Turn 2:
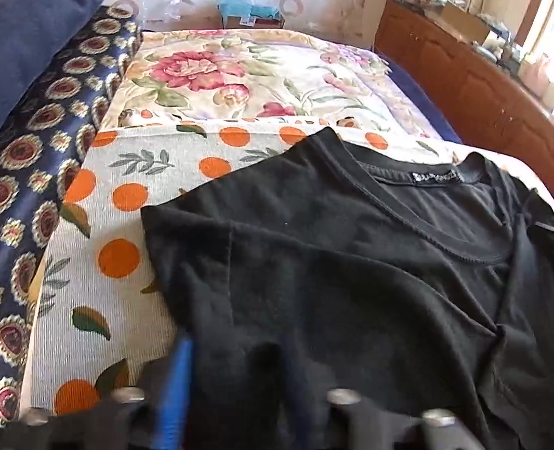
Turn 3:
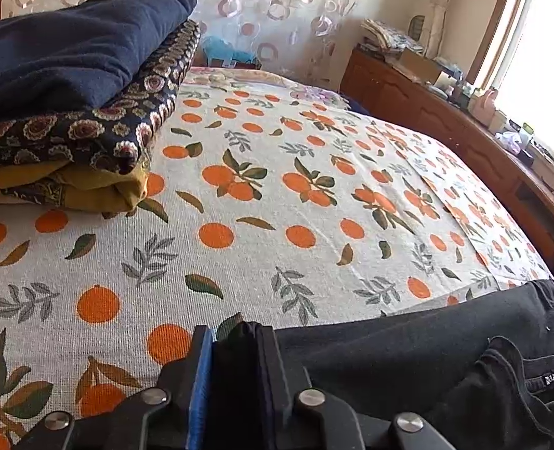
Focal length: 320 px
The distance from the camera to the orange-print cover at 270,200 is 22.6 centimeters.
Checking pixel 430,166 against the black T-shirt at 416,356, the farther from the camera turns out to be pixel 430,166.
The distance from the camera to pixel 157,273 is 15.4 centimeters.
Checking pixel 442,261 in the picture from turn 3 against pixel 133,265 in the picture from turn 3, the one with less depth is pixel 133,265 in the picture from turn 3.
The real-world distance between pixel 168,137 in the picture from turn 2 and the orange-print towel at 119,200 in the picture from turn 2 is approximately 5.8 centimeters.
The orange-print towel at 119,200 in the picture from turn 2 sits 15.1 centimeters from the camera.
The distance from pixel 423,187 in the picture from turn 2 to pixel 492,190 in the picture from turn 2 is 9.4 centimeters.
